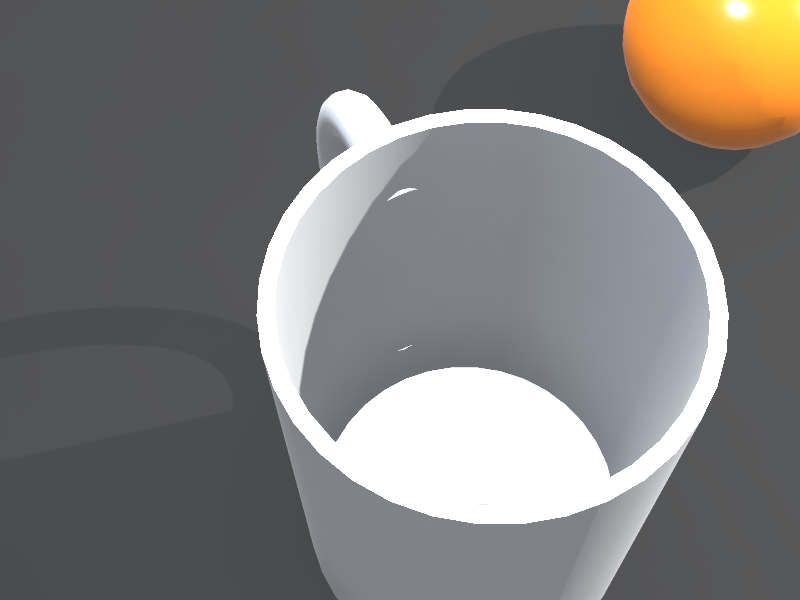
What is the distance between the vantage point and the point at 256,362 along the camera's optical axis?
0.309m

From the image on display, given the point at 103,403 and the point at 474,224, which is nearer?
the point at 474,224

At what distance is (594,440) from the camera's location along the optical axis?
29.3cm

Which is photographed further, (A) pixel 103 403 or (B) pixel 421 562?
(A) pixel 103 403

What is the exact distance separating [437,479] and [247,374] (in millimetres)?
58

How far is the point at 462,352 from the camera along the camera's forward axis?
0.968ft

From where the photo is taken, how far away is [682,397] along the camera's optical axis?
208mm

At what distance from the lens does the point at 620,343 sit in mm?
250

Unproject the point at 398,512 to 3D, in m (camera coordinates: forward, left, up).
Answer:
(0.181, 0.000, -0.033)

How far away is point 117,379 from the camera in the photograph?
307mm

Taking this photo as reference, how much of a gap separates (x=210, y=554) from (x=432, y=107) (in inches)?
5.75

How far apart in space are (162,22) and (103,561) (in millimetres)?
171

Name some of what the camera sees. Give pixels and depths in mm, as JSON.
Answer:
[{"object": "mug", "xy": [484, 351], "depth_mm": 294}]

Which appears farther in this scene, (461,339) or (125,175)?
(125,175)

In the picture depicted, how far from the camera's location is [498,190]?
0.230 metres

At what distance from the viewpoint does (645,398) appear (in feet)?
0.802

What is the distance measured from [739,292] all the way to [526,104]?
0.084 meters

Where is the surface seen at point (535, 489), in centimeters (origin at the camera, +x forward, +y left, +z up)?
(28.7, -3.3, -4.6)
